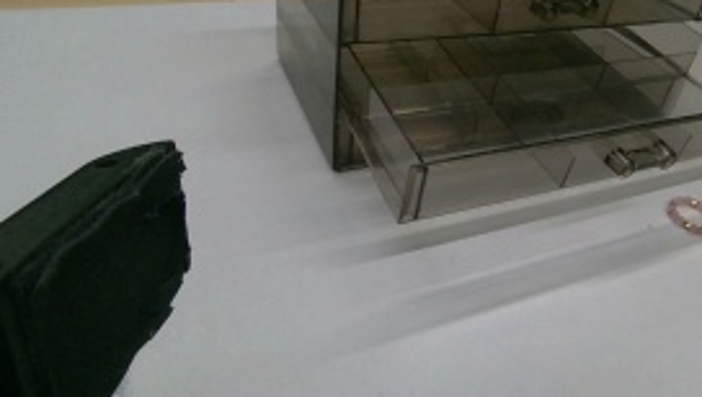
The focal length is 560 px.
Can you tell how far the point at <365, 119> is from the camera? Answer in a sentence. The distance between the camera and the point at <365, 119> comes out to 24.7 centimetres.
I want to know how far the point at <432, 261> is from the camera. Answer in a sentence. The camera is separated from the point at <432, 261> by 25.0 centimetres.
What's the z-distance of the point at <643, 202> from the camera? Answer in a sentence. The camera is separated from the point at <643, 202> by 28.4 centimetres.
I'd like to know which is nearer the camera: the point at <551, 143> or the point at <437, 1>. Answer in a sentence. Between the point at <551, 143> and the point at <437, 1>, the one more in the foreground is the point at <551, 143>.
Camera-to-point at <6, 137> range? Answer in a sentence. Relative to the camera, the point at <6, 137> sits at a depth of 30.7 centimetres.
what depth is the point at <367, 320> at
Answer in a sentence. The z-distance from the camera to the point at <367, 320> is 22.4 centimetres.
